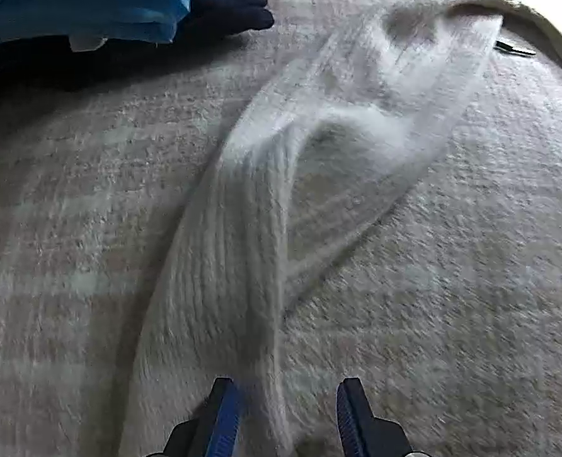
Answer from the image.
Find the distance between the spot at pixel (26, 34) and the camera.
13.9 centimetres

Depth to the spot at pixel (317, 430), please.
12.5 centimetres

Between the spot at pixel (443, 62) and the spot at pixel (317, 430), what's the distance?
20.5 centimetres

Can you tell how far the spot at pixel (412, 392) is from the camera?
13.0 centimetres

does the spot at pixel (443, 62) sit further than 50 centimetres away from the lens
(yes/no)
no

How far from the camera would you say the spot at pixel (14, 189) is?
18.0 centimetres

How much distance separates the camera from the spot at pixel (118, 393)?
13.3 centimetres

